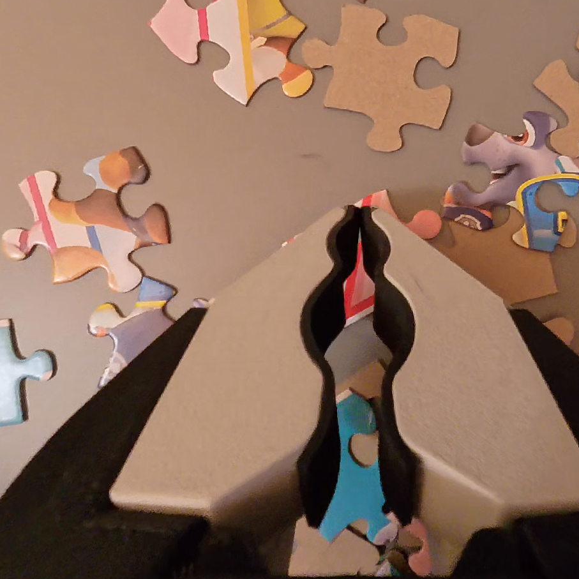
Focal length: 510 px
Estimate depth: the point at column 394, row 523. Depth: 16.9 centimetres.
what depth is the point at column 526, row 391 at Looks like 7.6 centimetres.
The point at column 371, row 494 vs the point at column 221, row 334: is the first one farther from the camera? Yes.
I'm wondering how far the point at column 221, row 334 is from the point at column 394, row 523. 11.2 centimetres
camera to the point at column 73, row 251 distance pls I'd say 17.5 centimetres.
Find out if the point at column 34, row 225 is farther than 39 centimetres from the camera No.
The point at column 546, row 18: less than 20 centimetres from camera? Yes.
